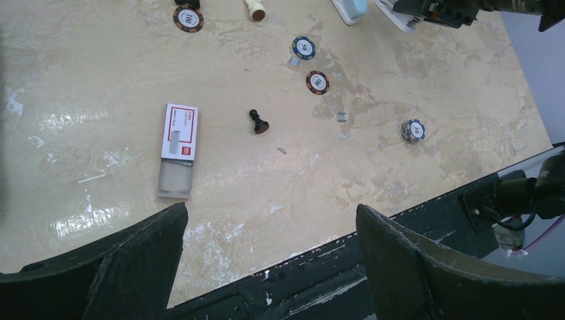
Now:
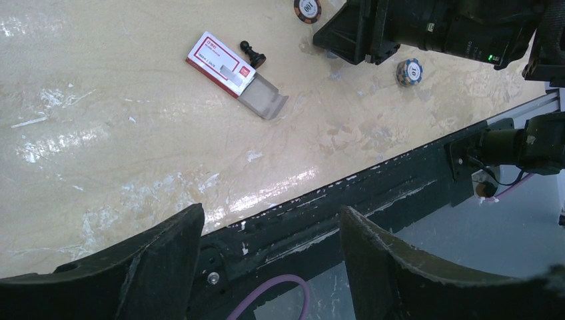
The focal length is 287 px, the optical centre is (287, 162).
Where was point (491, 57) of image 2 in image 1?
moved
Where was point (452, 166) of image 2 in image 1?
[469, 217]
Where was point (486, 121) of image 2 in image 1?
[496, 173]
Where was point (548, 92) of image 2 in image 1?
[554, 145]
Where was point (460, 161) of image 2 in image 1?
[476, 211]
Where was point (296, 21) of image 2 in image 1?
[309, 93]
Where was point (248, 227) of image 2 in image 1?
[272, 276]
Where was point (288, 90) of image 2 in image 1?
[304, 149]
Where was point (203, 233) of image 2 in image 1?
[229, 281]
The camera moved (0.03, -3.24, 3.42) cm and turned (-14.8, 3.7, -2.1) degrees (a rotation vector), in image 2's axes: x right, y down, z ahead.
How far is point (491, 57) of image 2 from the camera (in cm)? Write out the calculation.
Same point in image 1: it moved, so can't triangulate
Depth by eye ≈ 24.5 cm
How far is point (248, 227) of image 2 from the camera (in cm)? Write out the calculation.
Same point in image 1: (272, 276)
Lens distortion: small
Corrected for the turn = (272, 276) rotated by (14.8, -3.7, 2.1) degrees = (252, 196)
Shift in y = 196 − 227 = -31 px
Pixels from centre = 196 − 162 = 34 px
Depth = (focal length × move down − pixels from centre × move ahead) ÷ shift = (287 × (-3.24) − 34 × 3.42) ÷ (-31) = (-929.88 − 116.28) ÷ (-31) = -1046.16 ÷ (-31) = 33.7 cm
